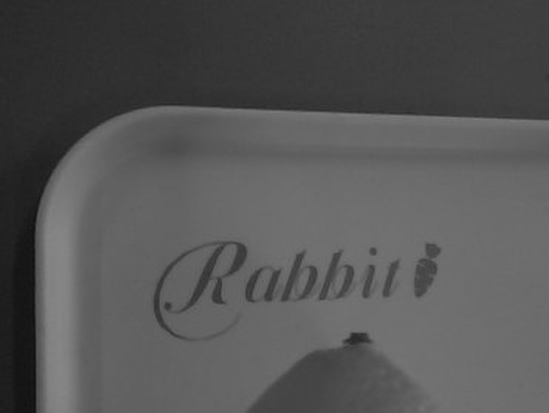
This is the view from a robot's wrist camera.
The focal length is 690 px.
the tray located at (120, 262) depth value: 7.5 inches
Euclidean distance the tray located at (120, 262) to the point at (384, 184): 3.2 inches
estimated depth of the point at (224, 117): 7.7 inches
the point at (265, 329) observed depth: 7.8 inches
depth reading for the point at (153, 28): 7.9 inches
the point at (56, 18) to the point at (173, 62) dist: 1.3 inches
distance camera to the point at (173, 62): 7.9 inches
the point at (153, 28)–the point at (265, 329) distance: 3.6 inches
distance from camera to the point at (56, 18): 7.7 inches
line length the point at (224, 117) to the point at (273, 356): 2.7 inches
